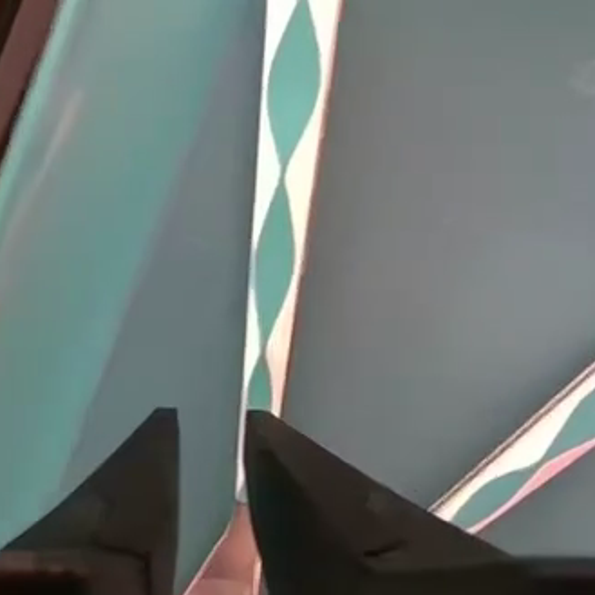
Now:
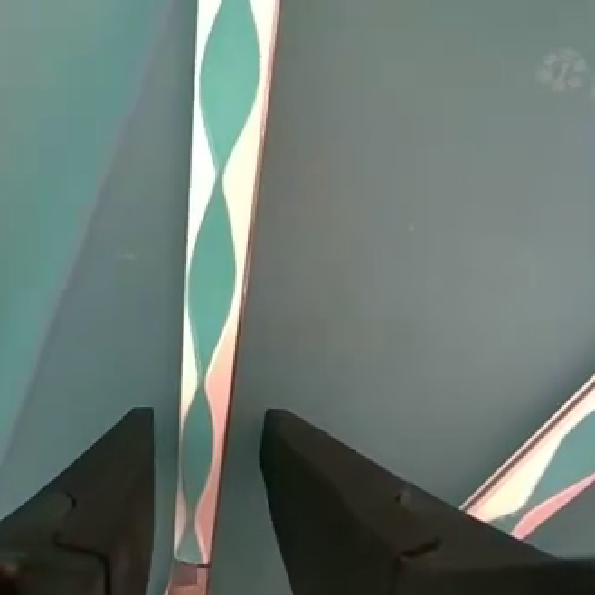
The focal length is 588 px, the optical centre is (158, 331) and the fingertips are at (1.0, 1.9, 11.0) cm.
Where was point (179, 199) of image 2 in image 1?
[245, 193]
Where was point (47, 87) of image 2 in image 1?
[133, 102]
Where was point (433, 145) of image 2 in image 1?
[472, 147]
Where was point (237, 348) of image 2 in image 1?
[294, 323]
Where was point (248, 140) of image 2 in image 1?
[308, 142]
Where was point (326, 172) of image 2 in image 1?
[375, 173]
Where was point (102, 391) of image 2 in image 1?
[171, 362]
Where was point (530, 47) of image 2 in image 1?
[567, 60]
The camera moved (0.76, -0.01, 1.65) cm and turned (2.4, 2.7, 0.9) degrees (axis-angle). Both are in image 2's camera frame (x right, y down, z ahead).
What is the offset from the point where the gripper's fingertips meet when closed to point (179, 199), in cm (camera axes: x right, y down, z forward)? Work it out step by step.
In image 1: (245, 193)
Lens distortion: small
With the camera's turn undone = (245, 193) rotated by (-2.4, -2.7, -0.9) degrees = (214, 218)
Parallax in x = 214 - 179 = 35 px
Pixels from centre = 214 - 158 = 56 px
Depth = (focal length * move right - pixels from centre * move ahead) / parallax = (588 * 0.76 - 56 * 1.65) / 35 = (446.88 - 92.4) / 35 = 354.48 / 35 = 10.1 cm
Right of the camera = (x - centre x) * depth / focal length = (179 - 158) * 10.1 / 588 = 0.4 cm
Down from the camera = (y - centre y) * depth / focal length = (199 - 331) * 10.1 / 588 = -2.3 cm
From the fingertips = (right, down, depth) - fingertips = (0.4, -2.3, 10.1) - (1.0, 1.9, 11.0) = (-0.6, -4.2, -0.9) cm
Between the fingers? no
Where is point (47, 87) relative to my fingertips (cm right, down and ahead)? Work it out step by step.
In image 1: (133, 102)
Lens distortion: small
With the camera's turn undone = (133, 102) rotated by (-2.4, -2.7, -0.9) degrees = (102, 130)
Parallax in x = 102 - 47 = 55 px
Pixels from centre = 102 - 158 = -56 px
Depth = (focal length * move right - pixels from centre * move ahead) / parallax = (588 * 0.76 - (-56) * 1.65) / 55 = (446.88 - (-92.4)) / 55 = 539.28 / 55 = 9.8 cm
Right of the camera = (x - centre x) * depth / focal length = (47 - 158) * 9.8 / 588 = -1.9 cm
Down from the camera = (y - centre y) * depth / focal length = (87 - 331) * 9.8 / 588 = -4.1 cm
From the fingertips = (right, down, depth) - fingertips = (-1.9, -4.1, 9.8) - (1.0, 1.9, 11.0) = (-2.9, -6.0, -1.2) cm
Between the fingers? no
